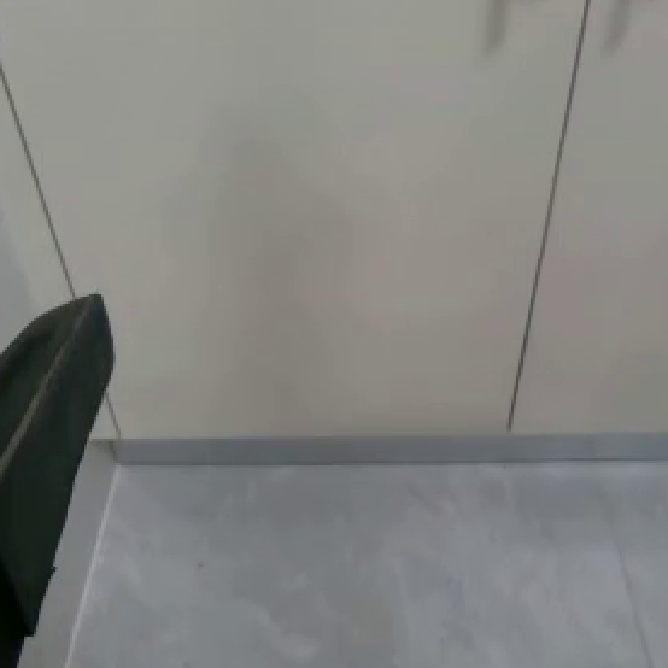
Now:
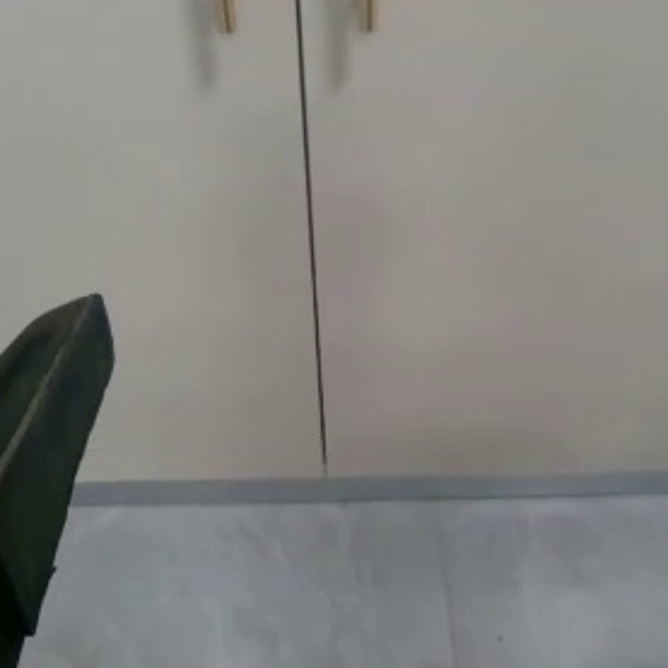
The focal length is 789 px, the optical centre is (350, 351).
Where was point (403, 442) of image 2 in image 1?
[587, 402]
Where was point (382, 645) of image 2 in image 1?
[560, 595]
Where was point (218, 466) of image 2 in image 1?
[410, 426]
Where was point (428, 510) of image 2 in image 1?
[582, 472]
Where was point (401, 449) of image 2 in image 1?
[583, 409]
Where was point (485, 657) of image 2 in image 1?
[658, 605]
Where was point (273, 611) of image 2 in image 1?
[453, 565]
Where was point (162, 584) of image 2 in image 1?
[344, 542]
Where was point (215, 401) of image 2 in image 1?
[425, 361]
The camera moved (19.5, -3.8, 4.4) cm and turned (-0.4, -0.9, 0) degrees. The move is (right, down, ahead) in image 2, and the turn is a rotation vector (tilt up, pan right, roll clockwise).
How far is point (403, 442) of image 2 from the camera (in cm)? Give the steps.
In image 1: (587, 402)
Lens distortion: small
Corrected for the turn = (587, 402) rotated by (0.4, 0.9, 0) degrees = (600, 397)
Shift in x = 600 - 403 = 197 px
Pixels from centre = 600 - 350 = 250 px
Depth = (focal length · move right - pixels from centre · move ahead) / shift = (789 · 19.5 - 250 · 4.4) / 197 = (15385.5 - 1100) / 197 = 14285.5 / 197 = 72.5 cm
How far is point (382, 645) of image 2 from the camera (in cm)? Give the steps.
In image 1: (560, 595)
Lens distortion: small
Corrected for the turn = (560, 595) rotated by (0.4, 0.9, 0) degrees = (573, 590)
Shift in x = 573 - 382 = 191 px
Pixels from centre = 573 - 350 = 223 px
Depth = (focal length · move right - pixels from centre · move ahead) / shift = (789 · 19.5 - 223 · 4.4) / 191 = (15385.5 - 981.2) / 191 = 14404.3 / 191 = 75.4 cm
